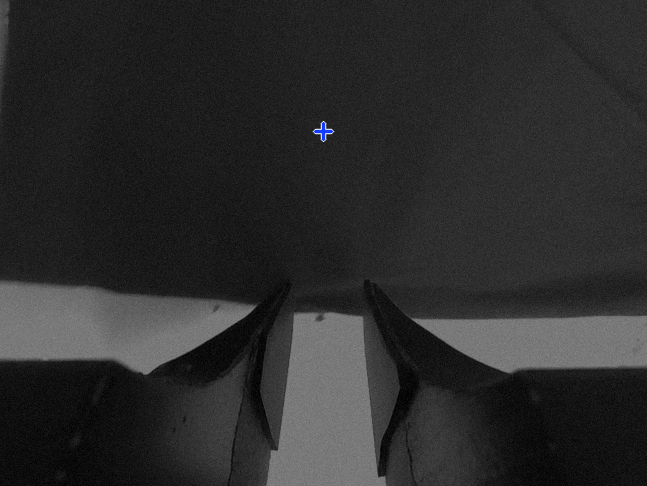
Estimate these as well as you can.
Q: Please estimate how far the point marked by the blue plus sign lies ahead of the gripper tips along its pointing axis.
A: ~2.9 cm
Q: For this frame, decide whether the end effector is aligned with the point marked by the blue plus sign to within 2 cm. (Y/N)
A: N
